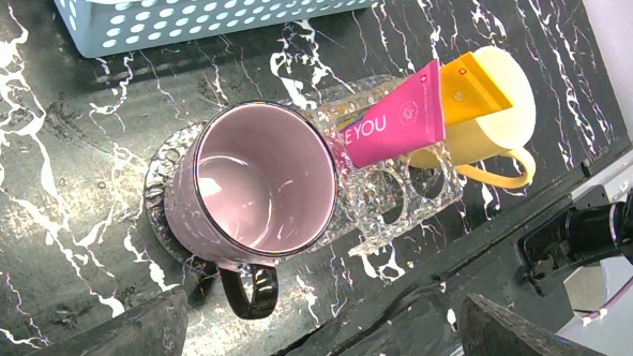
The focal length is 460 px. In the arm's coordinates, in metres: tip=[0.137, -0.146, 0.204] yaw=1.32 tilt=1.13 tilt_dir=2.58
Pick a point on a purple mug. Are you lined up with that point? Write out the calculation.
Purple mug: pixel (251, 193)
Where the gripper would land if lowered vertically: (170, 310)
Gap right in the image ≈ 0.049 m
Gap up in the image ≈ 0.085 m
Image right, in the arm's axes = (cos(yaw), sin(yaw)) = (cos(1.32), sin(1.32)) = (0.248, 0.969)
Image up, in the arm's axes = (-sin(yaw), cos(yaw)) = (-0.969, 0.248)
Move = gap right · image right + gap up · image up = 0.049 · (0.248, 0.969) + 0.085 · (-0.969, 0.248) = (-0.070, 0.069) m
Target = tip + move = (0.137, -0.146) + (-0.070, 0.069) = (0.067, -0.077) m
Length of the move = √((-0.070)² + 0.069²) = 0.098 m
Lined up (within 0.02 m)? 0.098 ≥ 0.02, so no
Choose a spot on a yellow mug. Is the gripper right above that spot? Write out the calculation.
Yellow mug: pixel (490, 136)
Where the gripper would land if lowered vertically: (170, 310)
Gap right in the image ≈ 0.195 m
Gap up in the image ≈ 0.127 m
Image right, in the arm's axes = (cos(yaw), sin(yaw)) = (cos(1.32), sin(1.32)) = (0.248, 0.969)
Image up, in the arm's axes = (-sin(yaw), cos(yaw)) = (-0.969, 0.248)
Move = gap right · image right + gap up · image up = 0.195 · (0.248, 0.969) + 0.127 · (-0.969, 0.248) = (-0.075, 0.220) m
Target = tip + move = (0.137, -0.146) + (-0.075, 0.220) = (0.062, 0.074) m
Length of the move = √((-0.075)² + 0.220²) = 0.232 m
Lined up (within 0.02 m)? 0.232 ≥ 0.02, so no
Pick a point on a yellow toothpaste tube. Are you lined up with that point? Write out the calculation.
Yellow toothpaste tube: pixel (475, 97)
Where the gripper would land if lowered vertically: (170, 310)
Gap right in the image ≈ 0.138 m
Gap up in the image ≈ 0.128 m
Image right, in the arm's axes = (cos(yaw), sin(yaw)) = (cos(1.32), sin(1.32)) = (0.248, 0.969)
Image up, in the arm's axes = (-sin(yaw), cos(yaw)) = (-0.969, 0.248)
Move = gap right · image right + gap up · image up = 0.138 · (0.248, 0.969) + 0.128 · (-0.969, 0.248) = (-0.090, 0.165) m
Target = tip + move = (0.137, -0.146) + (-0.090, 0.165) = (0.047, 0.019) m
Length of the move = √((-0.090)² + 0.165²) = 0.188 m
Lined up (within 0.02 m)? 0.188 ≥ 0.02, so no
